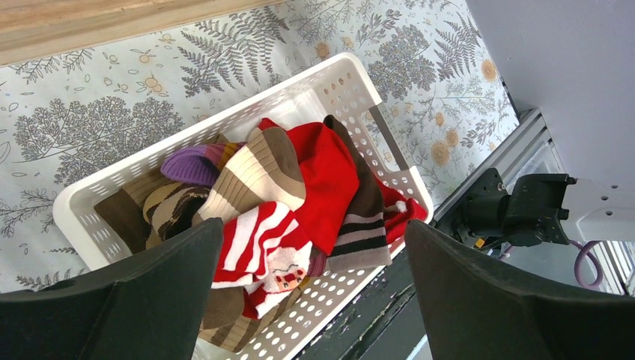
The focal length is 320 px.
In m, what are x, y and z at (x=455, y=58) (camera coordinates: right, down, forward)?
(0.233, -0.212, 0.545)

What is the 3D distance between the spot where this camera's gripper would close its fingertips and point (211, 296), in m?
0.139

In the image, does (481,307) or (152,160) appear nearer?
(481,307)

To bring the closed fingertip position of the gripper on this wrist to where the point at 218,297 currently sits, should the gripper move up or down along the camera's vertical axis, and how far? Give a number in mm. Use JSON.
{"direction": "down", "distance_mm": 68}

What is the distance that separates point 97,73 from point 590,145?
0.813 metres

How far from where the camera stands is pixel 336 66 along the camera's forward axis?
34.5 cm

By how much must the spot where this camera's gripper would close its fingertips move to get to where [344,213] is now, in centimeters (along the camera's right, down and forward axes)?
(2.8, 1.3, 19.3)

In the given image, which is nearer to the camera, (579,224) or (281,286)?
(281,286)

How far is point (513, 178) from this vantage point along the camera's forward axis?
589 mm

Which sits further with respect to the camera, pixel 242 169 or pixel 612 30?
pixel 612 30

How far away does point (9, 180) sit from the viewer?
26.1 centimetres

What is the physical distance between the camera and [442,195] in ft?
1.643

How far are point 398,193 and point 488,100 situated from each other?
33.2 centimetres

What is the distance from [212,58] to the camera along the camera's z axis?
34.9 cm

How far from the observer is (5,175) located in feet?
0.854

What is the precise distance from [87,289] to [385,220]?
306 mm

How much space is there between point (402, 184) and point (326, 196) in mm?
107

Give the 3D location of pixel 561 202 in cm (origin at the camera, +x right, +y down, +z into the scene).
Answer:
(29.1, 2.2, 38.1)

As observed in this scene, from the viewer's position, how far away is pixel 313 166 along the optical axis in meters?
0.311

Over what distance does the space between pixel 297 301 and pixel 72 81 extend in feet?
0.985

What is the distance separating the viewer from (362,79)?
337 mm

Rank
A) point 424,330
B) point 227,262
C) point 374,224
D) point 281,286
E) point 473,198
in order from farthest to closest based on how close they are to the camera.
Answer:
point 473,198 > point 424,330 > point 374,224 > point 281,286 > point 227,262

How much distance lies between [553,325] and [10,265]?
1.166 feet

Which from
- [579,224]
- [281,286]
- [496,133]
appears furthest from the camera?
[496,133]

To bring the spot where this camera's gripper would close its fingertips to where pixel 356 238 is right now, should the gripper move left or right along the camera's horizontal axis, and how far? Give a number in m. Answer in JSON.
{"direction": "right", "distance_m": 0.040}

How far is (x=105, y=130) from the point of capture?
11.63 inches

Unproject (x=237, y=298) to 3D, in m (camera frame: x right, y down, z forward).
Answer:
(-0.065, 0.092, 0.257)
